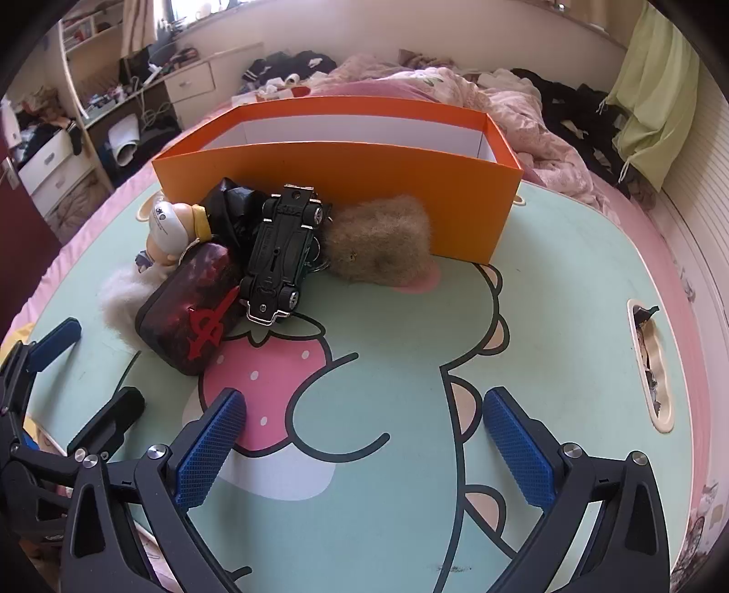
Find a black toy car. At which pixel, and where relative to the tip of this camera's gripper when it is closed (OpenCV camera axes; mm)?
(283,255), offset (-43, -65, 6)

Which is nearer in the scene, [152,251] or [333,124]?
[152,251]

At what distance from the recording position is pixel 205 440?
7.8cm

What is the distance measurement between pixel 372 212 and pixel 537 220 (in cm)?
15.7

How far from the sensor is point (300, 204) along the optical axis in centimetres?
13.4

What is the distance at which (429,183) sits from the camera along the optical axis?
0.13 meters

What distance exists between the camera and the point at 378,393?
128 millimetres

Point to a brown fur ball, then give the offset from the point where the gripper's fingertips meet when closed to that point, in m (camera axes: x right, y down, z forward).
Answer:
[377,241], offset (0.005, -0.073, 0.015)

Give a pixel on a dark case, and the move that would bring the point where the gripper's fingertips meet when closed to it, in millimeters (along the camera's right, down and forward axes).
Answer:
[191, 310], offset (-83, -37, -15)

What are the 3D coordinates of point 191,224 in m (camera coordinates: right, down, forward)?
(-0.092, -0.046, 0.122)

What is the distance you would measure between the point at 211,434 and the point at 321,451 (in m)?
0.05

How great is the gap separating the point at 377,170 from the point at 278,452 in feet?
0.48

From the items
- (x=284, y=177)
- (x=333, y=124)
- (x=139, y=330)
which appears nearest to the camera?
(x=139, y=330)

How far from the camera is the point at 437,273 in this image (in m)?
0.17

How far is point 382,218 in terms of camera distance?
0.468 feet

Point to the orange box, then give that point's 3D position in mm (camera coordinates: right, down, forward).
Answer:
(364, 182), at (0, -70, 140)

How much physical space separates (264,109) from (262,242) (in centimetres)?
19.3

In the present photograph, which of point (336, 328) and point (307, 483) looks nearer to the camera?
point (307, 483)

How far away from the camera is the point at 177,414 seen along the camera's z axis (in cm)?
11.8

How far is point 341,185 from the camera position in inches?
5.70

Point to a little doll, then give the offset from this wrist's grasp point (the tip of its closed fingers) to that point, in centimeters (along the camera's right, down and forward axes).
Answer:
(168, 232), offset (-10.1, -7.6, -1.8)

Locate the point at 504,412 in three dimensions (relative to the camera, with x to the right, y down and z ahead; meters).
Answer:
(0.055, 0.040, 0.096)
